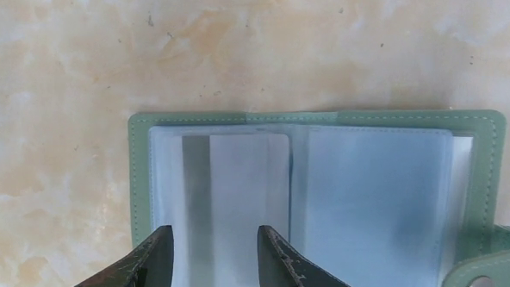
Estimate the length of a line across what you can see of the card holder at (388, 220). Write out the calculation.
True size ≈ 16.9 cm
Opposite edges: (132, 215), (493, 210)
Apparent size = √((493 - 132)² + (215 - 210)²) = 361 px
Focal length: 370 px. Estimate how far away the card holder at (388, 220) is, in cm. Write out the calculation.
Depth = focal length × true size / apparent size = 370 × 16.9 / 361 = 17.3 cm
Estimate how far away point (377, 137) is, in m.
0.161
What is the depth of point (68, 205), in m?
0.204
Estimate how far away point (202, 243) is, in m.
0.183
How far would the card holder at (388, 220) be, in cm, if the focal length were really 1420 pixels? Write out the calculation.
Depth = focal length × true size / apparent size = 1420 × 16.9 / 361 = 66.5 cm
